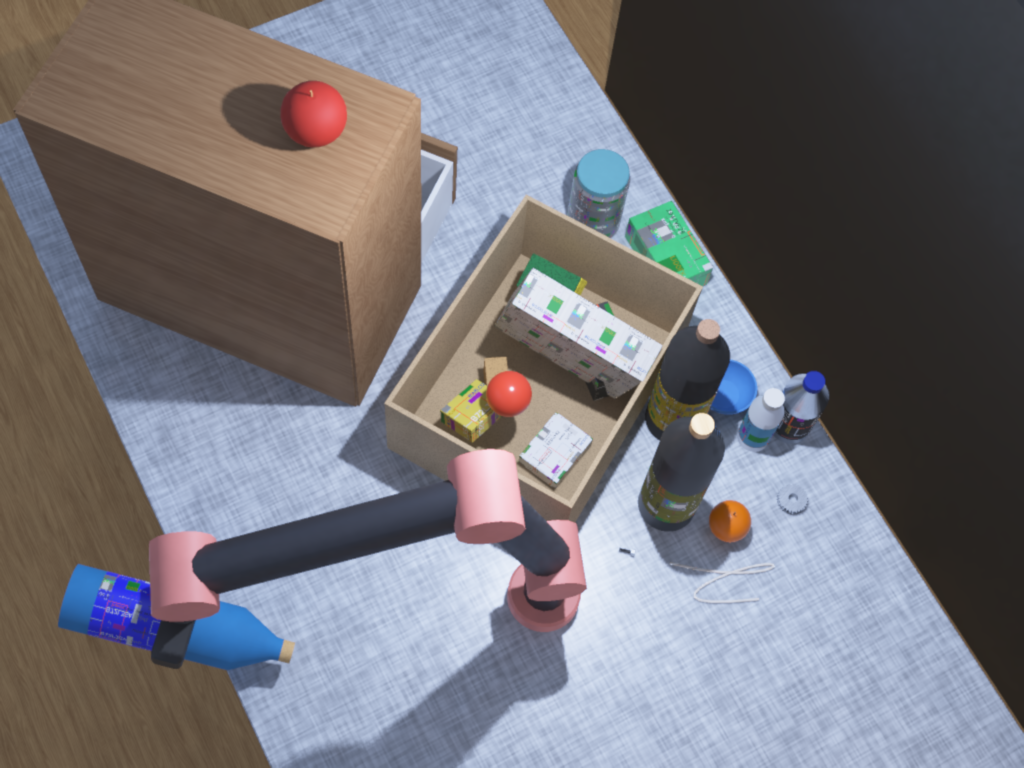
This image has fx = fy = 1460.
the box seen at (469, 412) z distance from camera:
2.14 m
pixel (715, 529) z-depth:
2.14 m
Distance (the bottle seen at (688, 376), pixel (478, 126)):
0.67 m
viewer distance to the bottle seen at (688, 376):
2.01 m
pixel (591, 442) range from camera:
2.20 m
pixel (478, 126) observed depth:
2.44 m
viewer distance to pixel (152, 262):
2.06 m
